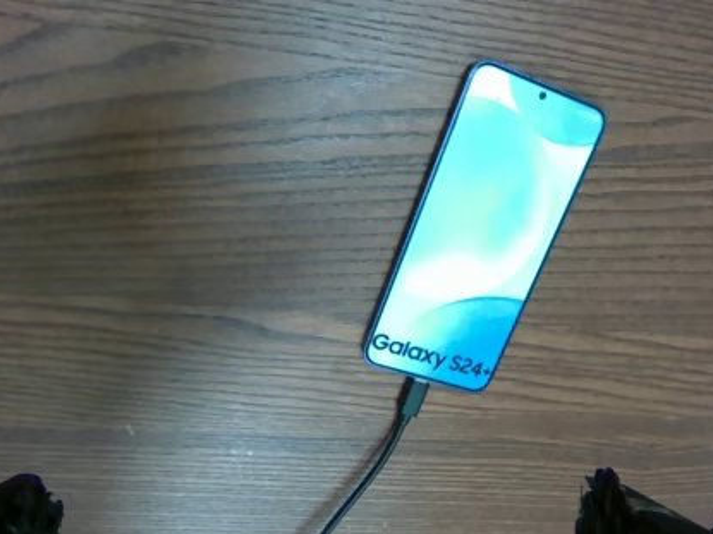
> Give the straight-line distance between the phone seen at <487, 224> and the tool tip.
It's 0.222 meters.
